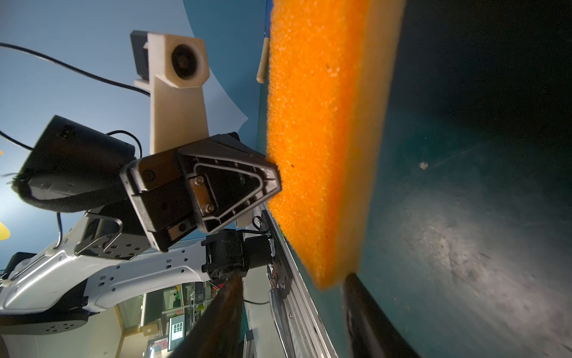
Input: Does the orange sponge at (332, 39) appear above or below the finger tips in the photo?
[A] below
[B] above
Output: B
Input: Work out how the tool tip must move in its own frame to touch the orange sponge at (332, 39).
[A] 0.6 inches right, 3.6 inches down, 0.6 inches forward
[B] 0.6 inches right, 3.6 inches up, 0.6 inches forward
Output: B
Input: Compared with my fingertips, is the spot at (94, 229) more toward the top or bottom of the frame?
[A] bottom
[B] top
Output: B
